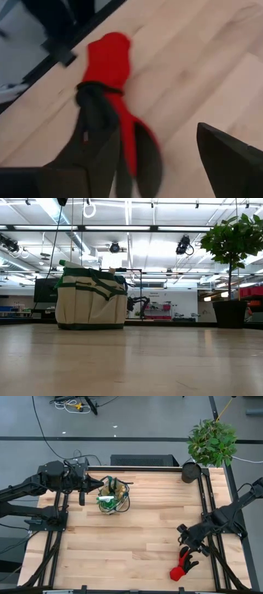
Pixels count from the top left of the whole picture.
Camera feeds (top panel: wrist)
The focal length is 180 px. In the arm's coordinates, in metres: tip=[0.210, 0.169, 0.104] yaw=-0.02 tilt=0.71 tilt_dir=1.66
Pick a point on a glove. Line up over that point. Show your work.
Glove: at (111, 104)
Where the gripper would land: (159, 145)
Offset right in the image ≈ -0.047 m
Offset up in the image ≈ 0.036 m
Image right, in the arm's axes = (cos(yaw), sin(yaw)) = (cos(-0.02), sin(-0.02)) = (1.000, -0.020)
Image up, in the arm's axes = (-sin(yaw), cos(yaw)) = (0.020, 1.000)
Move = offset right · image right + offset up · image up = -0.047 · (1.000, -0.020) + 0.036 · (0.020, 1.000) = (-0.046, 0.037) m
New position = tip + move = (0.210, 0.169) + (-0.046, 0.037) = (0.164, 0.206) m
Distance to move = √((-0.046)² + 0.037²) = 0.059 m
Lined up before moving (within 0.02 m)? 0.059 ≥ 0.02, so no
